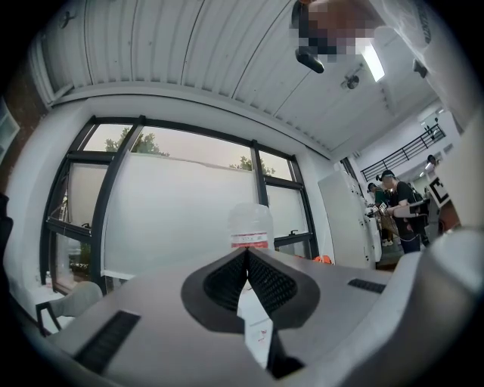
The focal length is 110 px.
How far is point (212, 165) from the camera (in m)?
1.34
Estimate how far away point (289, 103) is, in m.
1.40
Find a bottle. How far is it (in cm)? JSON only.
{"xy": [251, 227], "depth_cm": 56.0}
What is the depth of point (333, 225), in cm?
132.5
